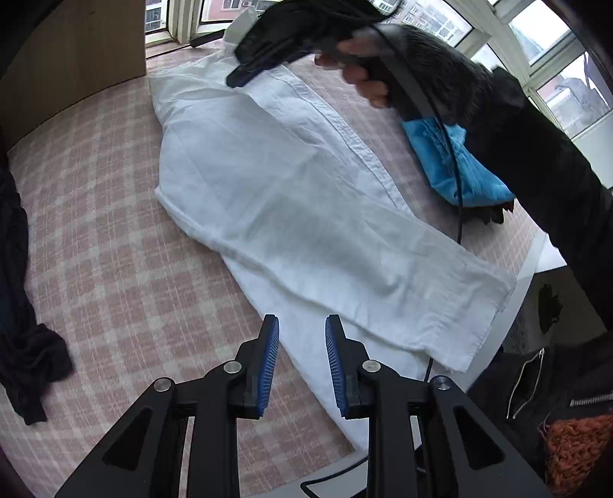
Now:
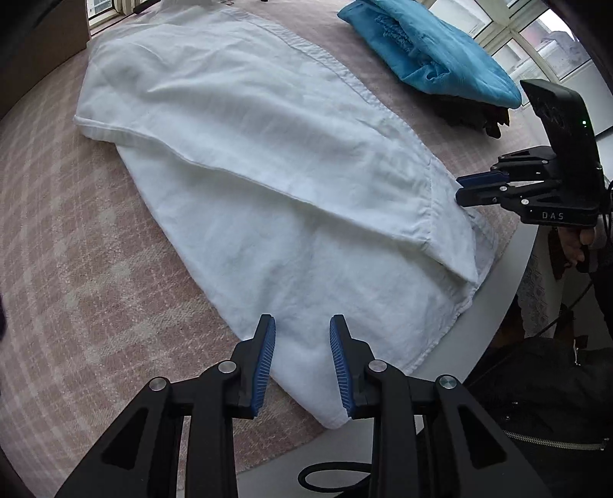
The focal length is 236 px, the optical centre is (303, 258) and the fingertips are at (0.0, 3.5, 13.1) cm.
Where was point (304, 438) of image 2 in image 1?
[336, 457]
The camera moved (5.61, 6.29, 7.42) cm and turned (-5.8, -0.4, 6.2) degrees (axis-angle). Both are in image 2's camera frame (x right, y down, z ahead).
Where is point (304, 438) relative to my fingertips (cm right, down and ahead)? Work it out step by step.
In image 1: (336, 457)
Lens distortion: too large to triangulate
Depth ≈ 12.4 cm
Right of the camera ≈ 0.0 cm
Down from the camera ≈ 12.1 cm
Offset = (right, down, depth) - fingertips = (0.0, 12.1, 12.4) - (0.0, 3.5, 13.1) = (0.0, 8.6, -0.7) cm
Between the fingers? no
